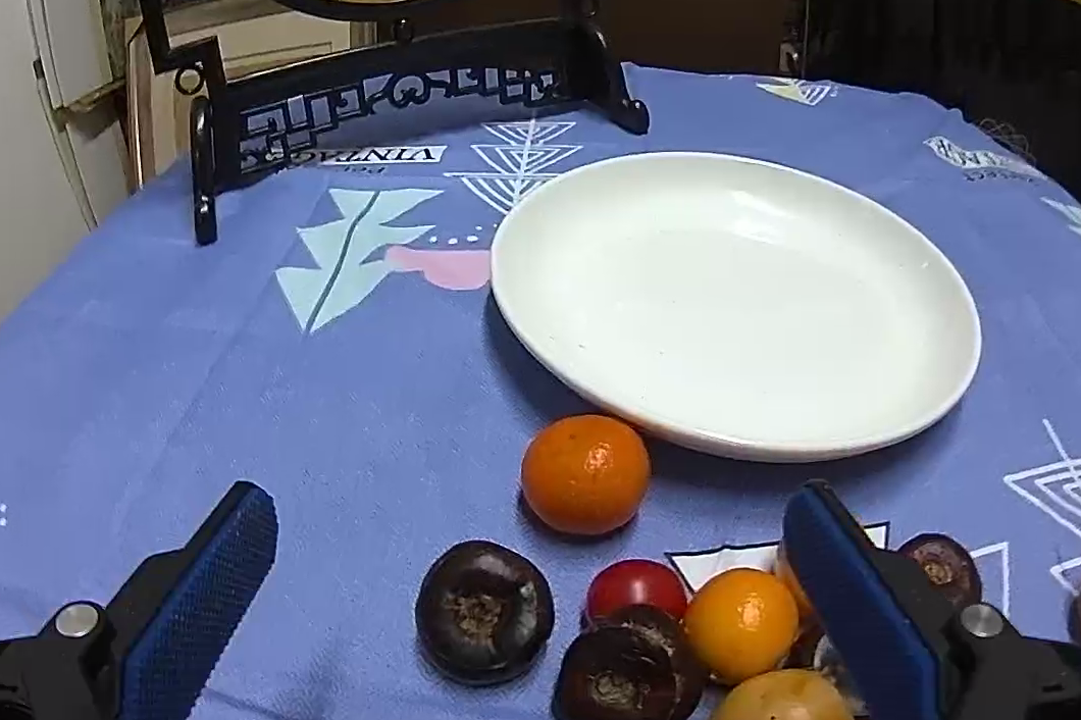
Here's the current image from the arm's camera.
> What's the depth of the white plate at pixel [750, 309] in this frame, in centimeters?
31.4 cm
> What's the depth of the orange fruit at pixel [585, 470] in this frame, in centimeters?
20.3 cm
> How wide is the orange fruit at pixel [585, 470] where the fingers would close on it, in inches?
1.7 in
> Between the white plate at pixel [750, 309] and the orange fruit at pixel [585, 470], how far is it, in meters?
0.156 m
